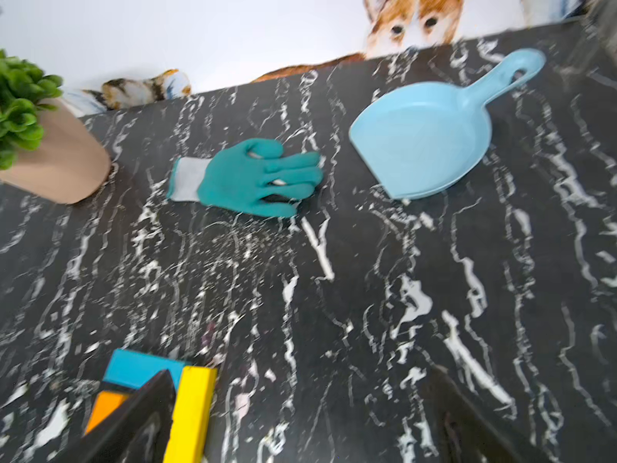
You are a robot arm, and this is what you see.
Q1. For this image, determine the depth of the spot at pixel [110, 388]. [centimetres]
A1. Roughly 27.5 cm from the viewpoint.

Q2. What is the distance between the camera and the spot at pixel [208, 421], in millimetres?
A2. 243 mm or so.

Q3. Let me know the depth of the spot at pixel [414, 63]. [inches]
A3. I'd say 15.2 in.

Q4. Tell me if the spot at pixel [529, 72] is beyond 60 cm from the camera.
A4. no

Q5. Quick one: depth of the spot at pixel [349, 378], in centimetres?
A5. The spot at pixel [349, 378] sits about 23.5 cm away.

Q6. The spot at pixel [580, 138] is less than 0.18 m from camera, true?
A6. no

